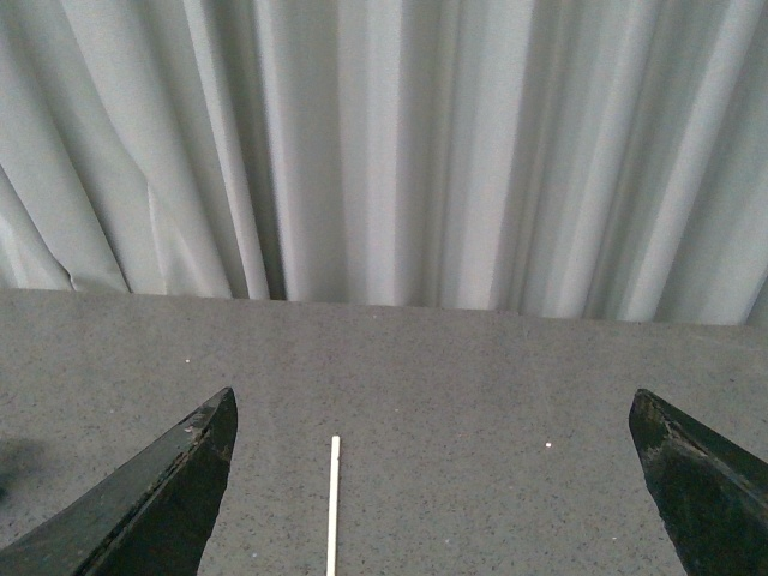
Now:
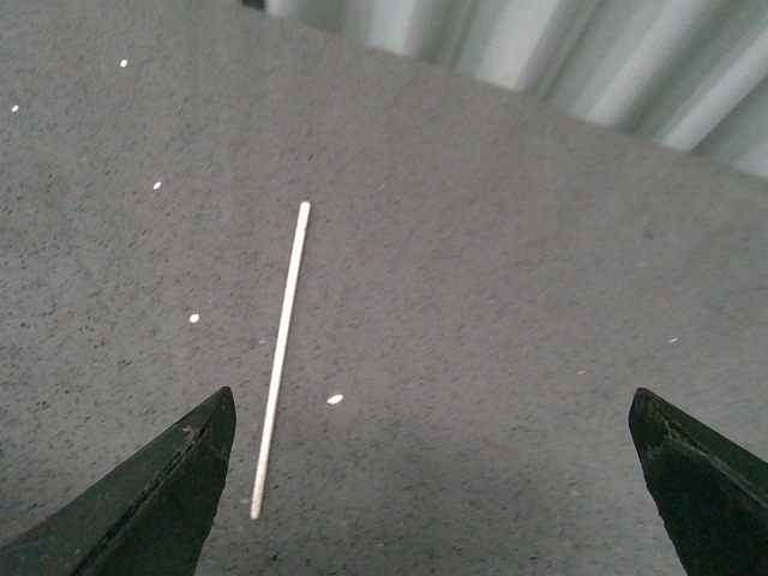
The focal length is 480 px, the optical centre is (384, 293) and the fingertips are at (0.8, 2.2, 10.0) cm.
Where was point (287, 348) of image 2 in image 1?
[337, 566]
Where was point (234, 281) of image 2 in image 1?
[285, 515]
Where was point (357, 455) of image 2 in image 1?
out of view
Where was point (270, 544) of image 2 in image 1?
out of view
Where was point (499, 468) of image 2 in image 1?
out of view
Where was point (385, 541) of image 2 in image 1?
out of view
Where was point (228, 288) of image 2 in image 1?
[280, 522]
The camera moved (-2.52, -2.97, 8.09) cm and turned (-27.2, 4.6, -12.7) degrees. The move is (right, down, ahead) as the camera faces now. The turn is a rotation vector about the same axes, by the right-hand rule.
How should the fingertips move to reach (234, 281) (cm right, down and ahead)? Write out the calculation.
Same point in image 1: (285, 515)
Lens distortion: small
Corrected for the turn = (285, 515) rotated by (27.2, -4.6, 12.7) degrees = (234, 248)
Disparity in y = 248 - 281 = -33 px
Pixels from centre = 248 - 293 = -45 px
Depth = (focal length * move down - pixels from centre * move ahead) / disparity = (480 * (-2.97) - (-45) * 8.09) / (-33) = (-1425.6 - (-364.05)) / (-33) = -1061.55 / (-33) = 32.2 cm
Right of the camera = (x - centre x) * depth / focal length = (234 - 384) * 32.2 / 480 = -10.1 cm
Down from the camera = (y - centre y) * depth / focal length = (281 - 293) * 32.2 / 480 = -0.8 cm
From the fingertips = (right, down, depth) - fingertips = (-10.1, -0.8, 32.2) - (0.8, 2.2, 10.0) = (-10.9, -3.0, 22.2) cm
Between the fingers? no
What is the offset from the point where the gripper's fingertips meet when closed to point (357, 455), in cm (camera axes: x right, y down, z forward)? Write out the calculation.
Same point in image 1: out of view, so can't triangulate
Estimated depth ~ 29.1 cm
Right of the camera = (x - centre x) * depth / focal length = (357 - 384) * 29.1 / 480 = -1.6 cm
Down from the camera = (y - centre y) * depth / focal length = (455 - 293) * 29.1 / 480 = 9.8 cm
From the fingertips = (right, down, depth) - fingertips = (-1.6, 9.8, 29.1) - (0.8, 2.2, 10.0) = (-2.4, 7.6, 19.1) cm
Between the fingers? no
